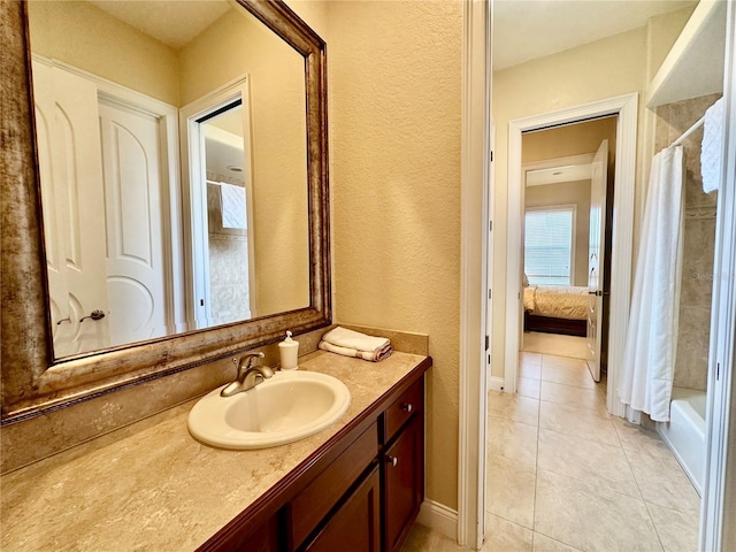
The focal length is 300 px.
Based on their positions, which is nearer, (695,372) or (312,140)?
(312,140)

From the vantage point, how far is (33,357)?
0.68 meters

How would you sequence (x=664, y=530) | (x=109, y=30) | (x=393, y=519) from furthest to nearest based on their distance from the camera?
1. (x=664, y=530)
2. (x=393, y=519)
3. (x=109, y=30)

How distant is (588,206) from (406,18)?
6234mm

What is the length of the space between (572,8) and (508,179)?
3.73 ft

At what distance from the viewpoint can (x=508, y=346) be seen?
106 inches

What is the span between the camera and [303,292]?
4.74ft

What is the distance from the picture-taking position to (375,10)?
4.64 feet

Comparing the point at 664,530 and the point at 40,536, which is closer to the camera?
the point at 40,536

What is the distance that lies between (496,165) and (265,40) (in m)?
2.10

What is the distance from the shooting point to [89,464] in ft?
2.22

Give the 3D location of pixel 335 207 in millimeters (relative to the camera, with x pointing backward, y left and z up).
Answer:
(-1563, 170, 355)

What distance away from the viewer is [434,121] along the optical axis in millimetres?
1288

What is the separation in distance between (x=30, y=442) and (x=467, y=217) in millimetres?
1419

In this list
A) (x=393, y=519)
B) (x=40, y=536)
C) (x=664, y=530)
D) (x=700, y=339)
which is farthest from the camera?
(x=700, y=339)

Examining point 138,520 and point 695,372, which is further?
point 695,372

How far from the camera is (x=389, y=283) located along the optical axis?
144cm

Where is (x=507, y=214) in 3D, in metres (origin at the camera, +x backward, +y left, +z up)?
(-2.64, -1.22, 0.54)

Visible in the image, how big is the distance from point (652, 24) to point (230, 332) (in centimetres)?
329

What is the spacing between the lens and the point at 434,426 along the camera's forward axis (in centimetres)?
137

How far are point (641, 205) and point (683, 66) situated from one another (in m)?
0.85

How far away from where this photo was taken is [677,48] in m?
1.70

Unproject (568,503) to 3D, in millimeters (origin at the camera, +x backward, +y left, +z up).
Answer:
(-1521, -1012, -1145)
